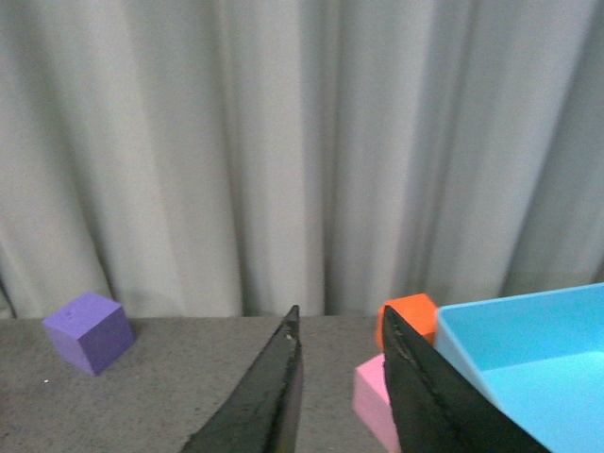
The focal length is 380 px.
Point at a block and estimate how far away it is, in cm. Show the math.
Pixel: (89, 330)
Edge pixels: (60, 354), (124, 311)
Span in the image = √((124 − 60)² + (354 − 311)²) = 77 px
True span ≈ 9.4 cm
Depth = focal length × true span ÷ span in the image = 380 × 9.4 ÷ 77 = 46.4 cm
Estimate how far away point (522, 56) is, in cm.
37.4
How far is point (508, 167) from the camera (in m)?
0.423
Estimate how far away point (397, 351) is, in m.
0.085
